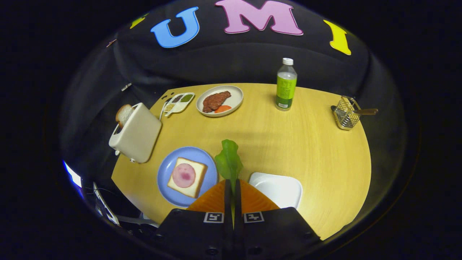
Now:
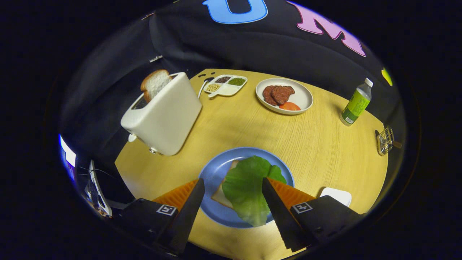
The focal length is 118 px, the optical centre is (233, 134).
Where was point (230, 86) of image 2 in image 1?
[181, 104]
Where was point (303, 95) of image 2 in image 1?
[237, 95]
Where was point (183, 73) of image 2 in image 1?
[141, 104]
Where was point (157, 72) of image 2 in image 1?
[124, 106]
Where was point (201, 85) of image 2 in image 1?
[162, 106]
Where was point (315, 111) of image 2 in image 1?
[247, 106]
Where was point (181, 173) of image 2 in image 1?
[152, 173]
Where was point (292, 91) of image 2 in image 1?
[227, 95]
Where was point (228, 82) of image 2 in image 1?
[180, 100]
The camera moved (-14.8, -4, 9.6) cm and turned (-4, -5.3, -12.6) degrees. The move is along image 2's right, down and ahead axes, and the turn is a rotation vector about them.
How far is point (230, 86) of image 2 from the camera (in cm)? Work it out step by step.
Same point in image 1: (181, 104)
Lens distortion: too large to triangulate
Depth ≈ 42.1 cm
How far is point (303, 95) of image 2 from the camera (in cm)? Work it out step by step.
Same point in image 1: (237, 95)
Lens distortion: too large to triangulate
Depth ≈ 35.6 cm
